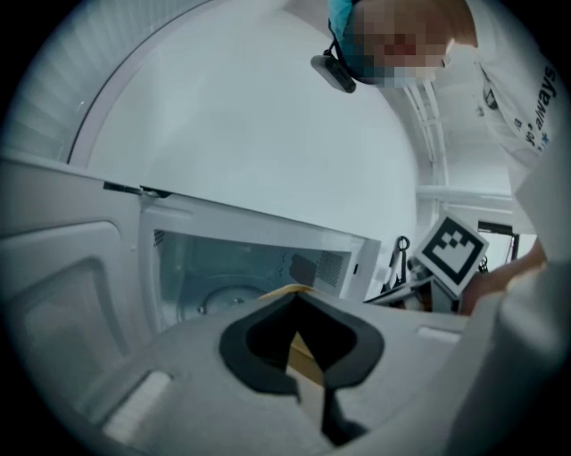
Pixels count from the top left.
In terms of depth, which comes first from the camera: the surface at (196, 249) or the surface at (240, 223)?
The surface at (240, 223)
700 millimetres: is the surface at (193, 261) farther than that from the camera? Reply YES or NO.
NO
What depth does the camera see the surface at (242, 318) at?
68 millimetres
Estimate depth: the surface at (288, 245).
172 millimetres
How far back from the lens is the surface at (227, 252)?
362 millimetres
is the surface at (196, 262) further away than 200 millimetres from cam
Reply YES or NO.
YES
